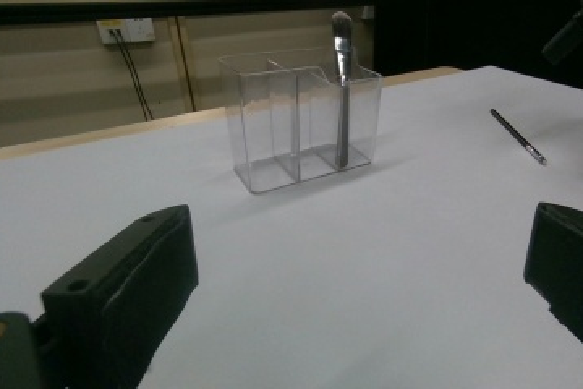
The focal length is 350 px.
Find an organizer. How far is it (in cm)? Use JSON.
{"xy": [280, 86], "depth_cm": 25.9}
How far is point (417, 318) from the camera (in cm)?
19.9
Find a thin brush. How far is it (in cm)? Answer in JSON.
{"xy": [340, 18], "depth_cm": 32.1}
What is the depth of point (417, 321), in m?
0.197
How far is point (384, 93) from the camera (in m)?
0.535
